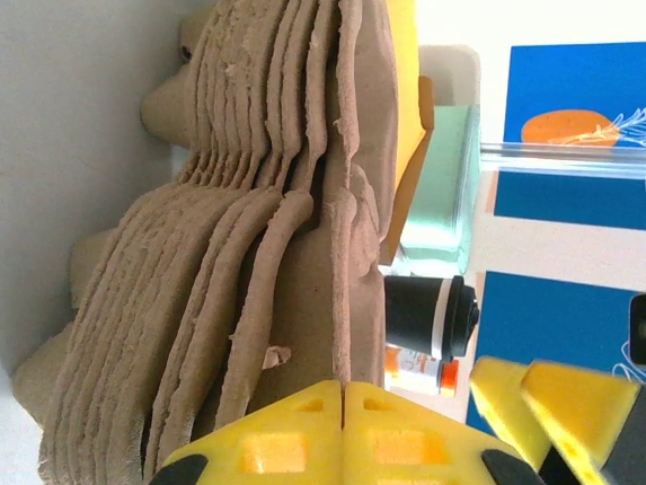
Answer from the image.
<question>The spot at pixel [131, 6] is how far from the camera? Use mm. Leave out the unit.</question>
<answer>169</answer>
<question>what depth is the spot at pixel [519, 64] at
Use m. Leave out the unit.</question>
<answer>0.652</answer>
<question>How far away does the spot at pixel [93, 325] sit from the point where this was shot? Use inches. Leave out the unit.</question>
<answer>4.5</answer>
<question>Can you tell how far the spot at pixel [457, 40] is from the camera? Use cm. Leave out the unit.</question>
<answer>63.6</answer>
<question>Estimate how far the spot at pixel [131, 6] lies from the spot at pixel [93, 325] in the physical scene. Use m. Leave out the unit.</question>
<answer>0.124</answer>
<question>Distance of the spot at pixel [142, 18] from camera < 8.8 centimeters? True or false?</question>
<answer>false</answer>
